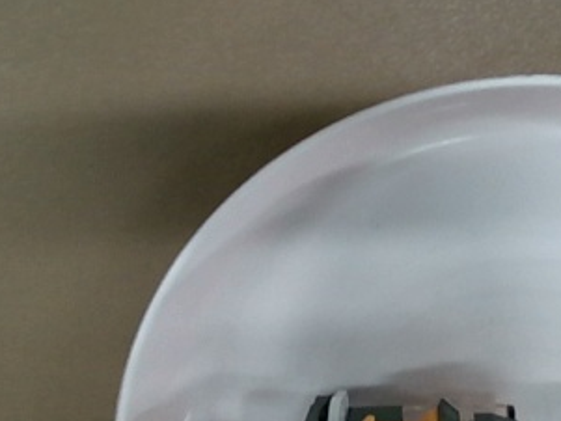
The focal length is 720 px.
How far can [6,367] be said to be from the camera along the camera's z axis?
0.631 feet

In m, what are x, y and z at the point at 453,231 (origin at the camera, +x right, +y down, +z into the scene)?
(0.038, 0.005, 0.154)

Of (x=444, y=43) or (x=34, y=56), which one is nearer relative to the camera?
(x=444, y=43)

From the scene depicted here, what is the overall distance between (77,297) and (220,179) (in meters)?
0.047

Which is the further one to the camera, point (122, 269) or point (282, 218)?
point (122, 269)

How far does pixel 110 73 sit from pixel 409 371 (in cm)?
9.6

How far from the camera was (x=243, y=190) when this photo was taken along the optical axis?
0.154 meters

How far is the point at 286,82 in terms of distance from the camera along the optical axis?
163mm

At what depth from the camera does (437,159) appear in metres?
0.151

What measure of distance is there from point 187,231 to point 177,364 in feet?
0.100

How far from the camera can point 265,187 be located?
0.507 feet

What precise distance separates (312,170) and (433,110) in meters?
0.028

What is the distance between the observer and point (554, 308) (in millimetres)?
153

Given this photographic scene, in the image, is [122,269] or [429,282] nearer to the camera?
[429,282]

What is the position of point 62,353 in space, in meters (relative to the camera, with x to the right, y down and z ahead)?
(-0.053, 0.035, 0.188)

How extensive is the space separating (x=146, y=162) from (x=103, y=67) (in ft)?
0.075

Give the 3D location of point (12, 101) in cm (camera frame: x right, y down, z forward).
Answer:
(-6.0, -2.5, 17.9)

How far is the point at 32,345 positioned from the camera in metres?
0.189

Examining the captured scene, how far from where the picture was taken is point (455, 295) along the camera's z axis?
6.19 inches

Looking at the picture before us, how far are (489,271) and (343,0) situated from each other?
6.7 cm

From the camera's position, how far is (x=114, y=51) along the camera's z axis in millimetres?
171
